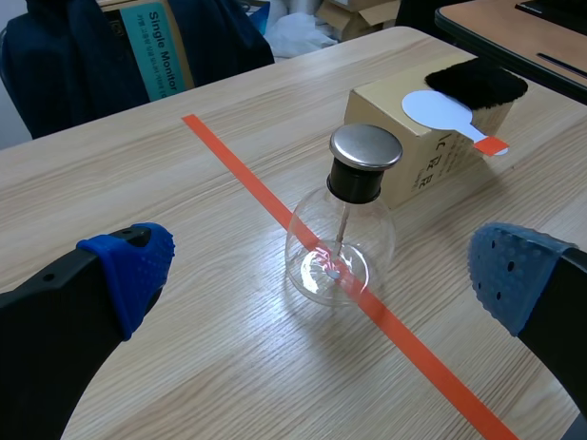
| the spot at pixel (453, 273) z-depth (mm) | 367 |
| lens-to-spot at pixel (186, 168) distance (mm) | 452 |
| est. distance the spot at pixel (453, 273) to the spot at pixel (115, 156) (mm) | 412 |
